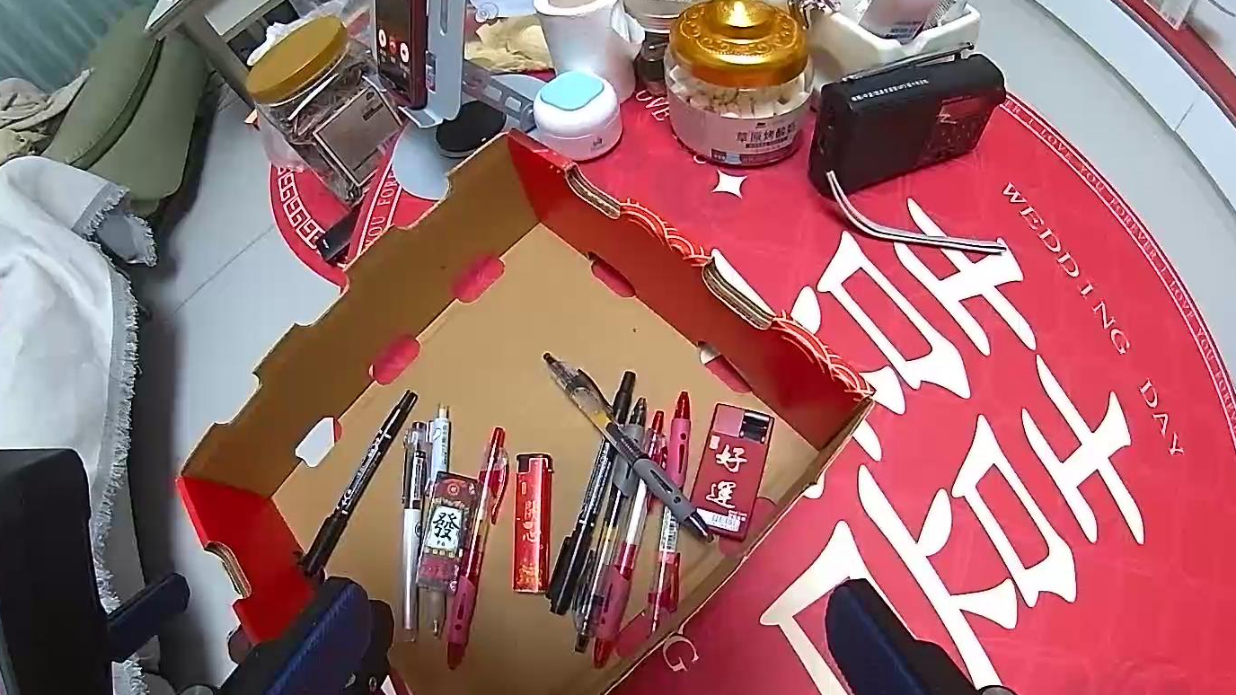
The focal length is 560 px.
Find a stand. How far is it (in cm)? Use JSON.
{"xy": [446, 26], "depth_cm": 26.8}
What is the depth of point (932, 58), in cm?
25.5
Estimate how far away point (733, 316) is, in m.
0.251
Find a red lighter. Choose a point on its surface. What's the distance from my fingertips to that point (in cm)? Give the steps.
Where the fingertips would meet: pixel (602, 574), depth ≈ 12.9 cm
Red lighter: pixel (533, 522), depth ≈ 29.7 cm
Forward = object depth − fingertip depth = 29.7 − 12.9 = 16.8 cm
Right of the fingertips ≈ -3.6 cm
Down from the fingertips ≈ 1.8 cm
Total distance = √(forward² + right² + down²) = √(16.8² + (-3.6)² + 1.8²) = 17.3 cm
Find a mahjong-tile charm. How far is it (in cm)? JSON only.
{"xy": [440, 532], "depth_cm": 29.7}
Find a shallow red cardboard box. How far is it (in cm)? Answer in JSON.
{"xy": [781, 373], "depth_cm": 25.6}
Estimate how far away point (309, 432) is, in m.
0.339
